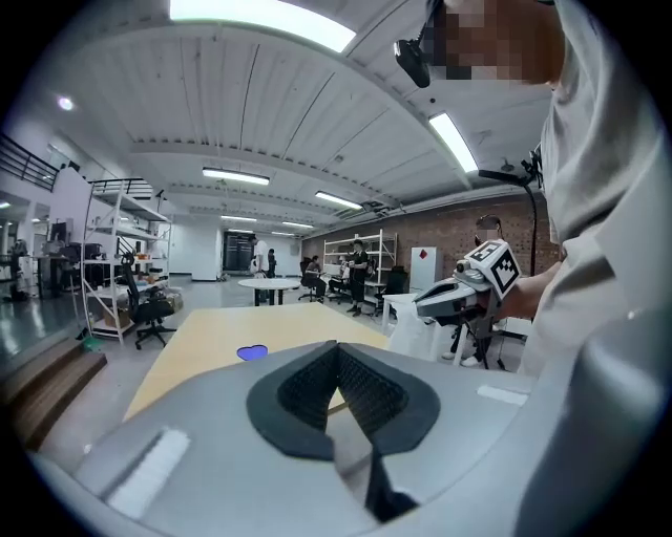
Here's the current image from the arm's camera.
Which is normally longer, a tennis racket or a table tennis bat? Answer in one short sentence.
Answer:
A tennis racket is normally longer than a table tennis bat.
So how far away from us is the point at [348, 320] in this picture in m? Number only.
Answer:
1.04
Compute the depth of the point at [250, 353] in camera coordinates. I need it in m. Number only.
Answer:
0.47
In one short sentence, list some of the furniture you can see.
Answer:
There are a wooden-topped table, a round white table, office chairs and white shelving units.
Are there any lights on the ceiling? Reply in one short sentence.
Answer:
Yes, there are bright lights on the ceiling.
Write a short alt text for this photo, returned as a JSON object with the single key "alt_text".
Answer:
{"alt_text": "Fisheye view from a gripper in a large, bright indoor workspace, with people in the background."}
